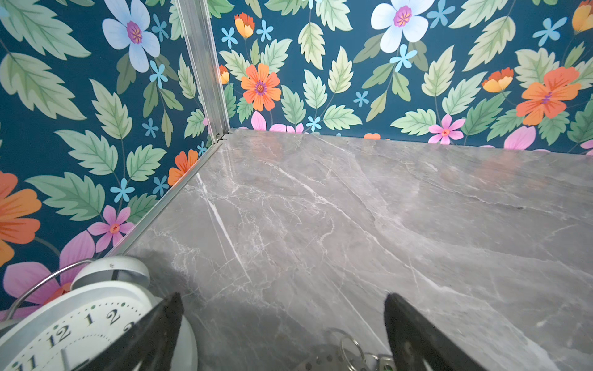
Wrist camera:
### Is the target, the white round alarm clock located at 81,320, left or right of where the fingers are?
left

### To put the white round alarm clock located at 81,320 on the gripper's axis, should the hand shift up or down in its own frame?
down

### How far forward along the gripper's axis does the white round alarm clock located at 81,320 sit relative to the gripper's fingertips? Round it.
0.02 metres

